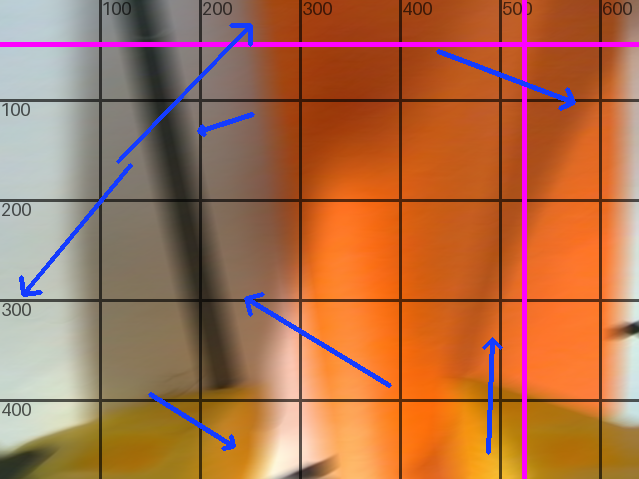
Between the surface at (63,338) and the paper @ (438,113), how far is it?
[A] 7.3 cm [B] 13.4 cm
A
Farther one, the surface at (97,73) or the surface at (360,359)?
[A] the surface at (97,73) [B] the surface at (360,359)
B
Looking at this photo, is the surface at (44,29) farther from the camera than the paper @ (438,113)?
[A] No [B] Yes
A
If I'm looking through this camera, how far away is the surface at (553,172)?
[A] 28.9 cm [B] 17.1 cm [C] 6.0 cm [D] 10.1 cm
D
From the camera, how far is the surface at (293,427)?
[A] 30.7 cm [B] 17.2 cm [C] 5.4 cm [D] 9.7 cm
D
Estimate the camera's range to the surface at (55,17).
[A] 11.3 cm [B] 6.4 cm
B
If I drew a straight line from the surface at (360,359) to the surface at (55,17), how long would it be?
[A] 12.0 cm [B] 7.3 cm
B
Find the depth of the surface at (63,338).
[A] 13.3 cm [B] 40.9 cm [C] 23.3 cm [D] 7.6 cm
D
